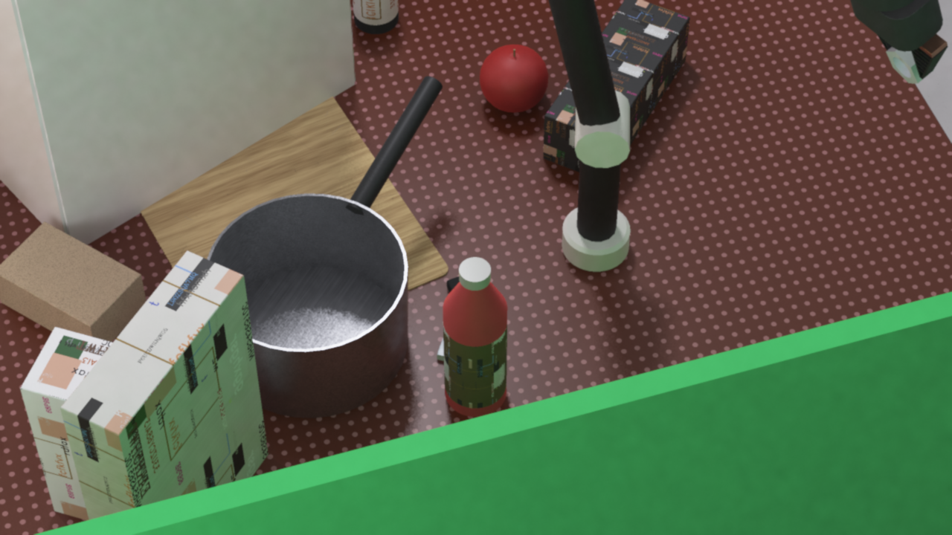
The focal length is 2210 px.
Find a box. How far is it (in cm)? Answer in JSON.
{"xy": [70, 285], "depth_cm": 225.1}
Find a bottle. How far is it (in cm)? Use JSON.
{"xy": [475, 342], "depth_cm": 211.4}
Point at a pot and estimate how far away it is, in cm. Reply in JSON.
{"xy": [326, 287], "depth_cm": 230.8}
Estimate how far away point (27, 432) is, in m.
2.20
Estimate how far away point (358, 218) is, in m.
2.25
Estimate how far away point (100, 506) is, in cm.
197.6
